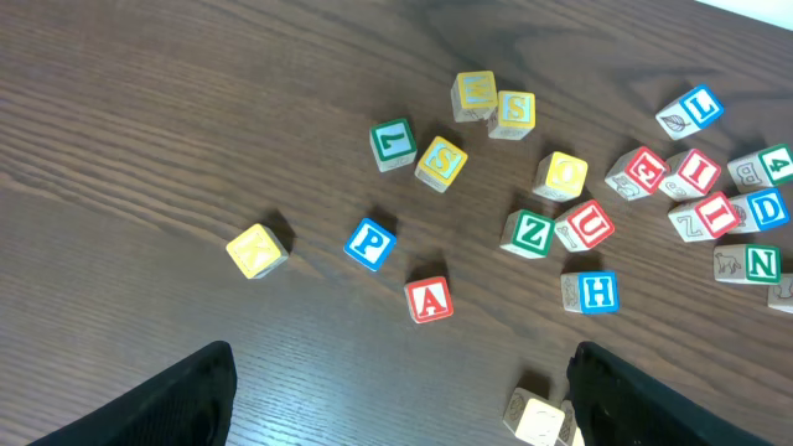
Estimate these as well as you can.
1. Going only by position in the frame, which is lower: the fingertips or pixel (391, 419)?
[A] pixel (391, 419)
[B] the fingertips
A
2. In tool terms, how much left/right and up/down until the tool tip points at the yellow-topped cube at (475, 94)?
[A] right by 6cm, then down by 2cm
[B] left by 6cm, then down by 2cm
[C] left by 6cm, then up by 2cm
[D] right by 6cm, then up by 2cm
D
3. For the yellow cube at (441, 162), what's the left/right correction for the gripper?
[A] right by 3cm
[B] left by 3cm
A
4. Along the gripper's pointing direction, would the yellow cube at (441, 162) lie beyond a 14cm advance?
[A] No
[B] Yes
B
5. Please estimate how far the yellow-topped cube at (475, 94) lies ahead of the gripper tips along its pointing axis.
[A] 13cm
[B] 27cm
B
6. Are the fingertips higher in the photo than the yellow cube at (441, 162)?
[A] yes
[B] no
B
